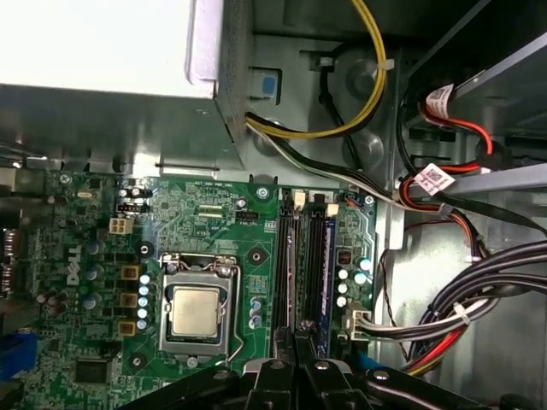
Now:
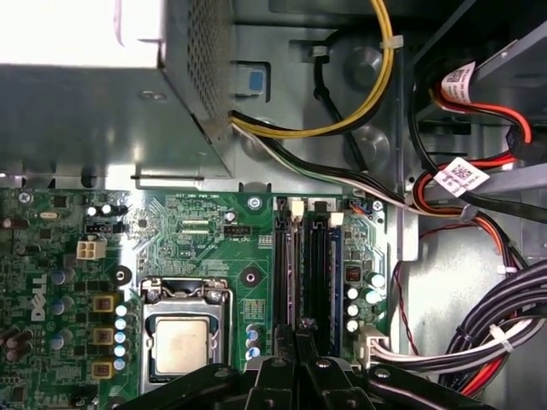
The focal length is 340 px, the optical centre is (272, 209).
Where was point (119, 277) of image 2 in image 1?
[143, 250]
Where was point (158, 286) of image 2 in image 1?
[176, 260]
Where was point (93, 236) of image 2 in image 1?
[122, 214]
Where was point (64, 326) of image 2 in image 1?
[94, 290]
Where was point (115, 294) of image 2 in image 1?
[140, 265]
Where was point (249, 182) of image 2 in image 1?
[258, 174]
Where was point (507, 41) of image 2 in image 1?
[477, 70]
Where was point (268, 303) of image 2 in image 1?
[270, 280]
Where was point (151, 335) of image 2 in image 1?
[169, 301]
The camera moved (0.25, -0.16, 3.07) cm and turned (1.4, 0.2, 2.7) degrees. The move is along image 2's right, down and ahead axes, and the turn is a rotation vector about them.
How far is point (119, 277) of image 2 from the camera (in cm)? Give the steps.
Same point in image 1: (143, 250)
Lens distortion: small
With the camera's turn undone = (143, 250) rotated by (-1.4, -0.2, -2.7) degrees = (143, 265)
Parallax in x = 143 - 119 = 24 px
Pixels from centre = 143 - 272 = -129 px
Depth = (focal length × move right - pixels from centre × move ahead) / parallax = (340 × 0.25 - (-129) × 3.07) / 24 = (85 - (-396.03)) / 24 = 481.03 / 24 = 20.0 cm
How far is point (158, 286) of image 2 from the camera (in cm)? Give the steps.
Same point in image 1: (176, 260)
Lens distortion: small
With the camera's turn undone = (176, 260) rotated by (-1.4, -0.2, -2.7) degrees = (177, 273)
Parallax in x = 177 - 158 = 19 px
Pixels from centre = 177 - 272 = -95 px
Depth = (focal length × move right - pixels from centre × move ahead) / parallax = (340 × 0.25 - (-95) × 3.07) / 19 = (85 - (-291.65)) / 19 = 376.65 / 19 = 19.8 cm
